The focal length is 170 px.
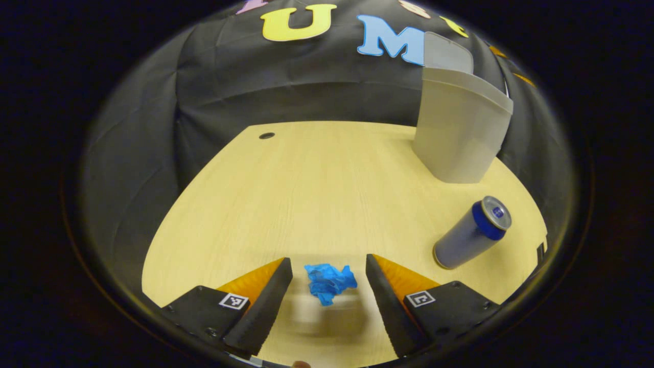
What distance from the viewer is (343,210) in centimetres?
26.0

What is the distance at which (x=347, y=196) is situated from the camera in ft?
0.932

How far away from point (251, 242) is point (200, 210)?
0.147 metres

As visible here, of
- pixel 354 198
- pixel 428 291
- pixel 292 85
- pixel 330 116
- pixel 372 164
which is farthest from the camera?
pixel 330 116

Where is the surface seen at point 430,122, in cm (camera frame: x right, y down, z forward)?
(24.8, -18.8, 31.0)

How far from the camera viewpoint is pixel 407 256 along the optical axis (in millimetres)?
191

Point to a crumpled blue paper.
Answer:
[330,282]

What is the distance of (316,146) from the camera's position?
0.429 meters

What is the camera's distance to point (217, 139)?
0.710 m

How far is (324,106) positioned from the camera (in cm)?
63.8

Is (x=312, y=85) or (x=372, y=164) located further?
(x=312, y=85)

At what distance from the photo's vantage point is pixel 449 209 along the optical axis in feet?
0.840

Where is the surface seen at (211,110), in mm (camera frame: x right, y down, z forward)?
(-601, -468, 584)

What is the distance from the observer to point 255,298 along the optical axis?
74 millimetres

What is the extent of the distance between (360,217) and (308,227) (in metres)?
0.081

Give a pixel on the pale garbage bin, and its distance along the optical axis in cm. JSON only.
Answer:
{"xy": [457, 127], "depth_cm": 22.8}

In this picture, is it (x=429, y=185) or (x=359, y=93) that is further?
(x=359, y=93)

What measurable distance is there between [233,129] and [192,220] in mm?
663

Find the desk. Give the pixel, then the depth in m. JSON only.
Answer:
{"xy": [317, 194], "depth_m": 0.288}

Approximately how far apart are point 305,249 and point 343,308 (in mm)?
103
